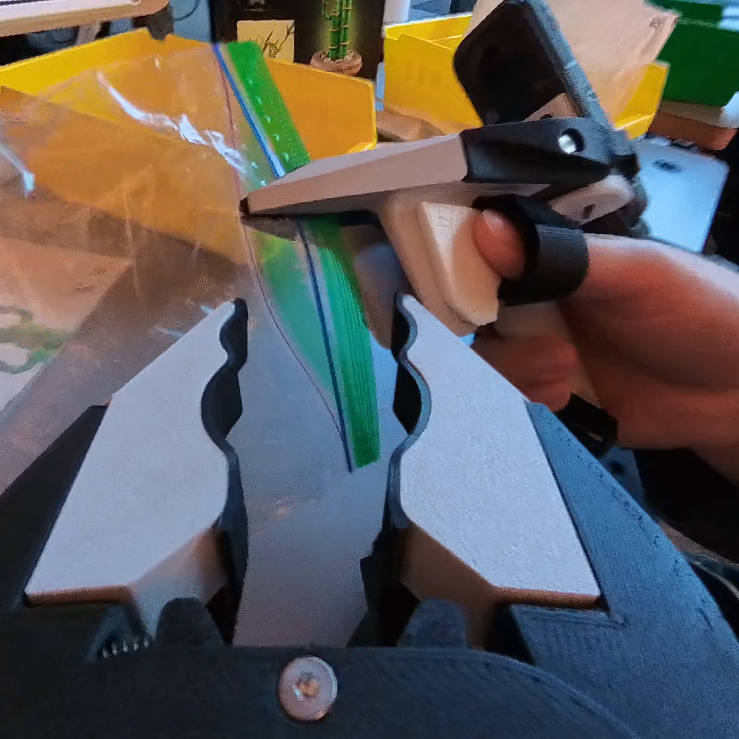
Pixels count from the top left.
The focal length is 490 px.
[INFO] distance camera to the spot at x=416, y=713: 0.051 m
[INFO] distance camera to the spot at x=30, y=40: 1.570 m
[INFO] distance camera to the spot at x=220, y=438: 0.099 m
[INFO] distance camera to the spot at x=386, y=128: 0.600 m
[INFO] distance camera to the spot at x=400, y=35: 0.603 m
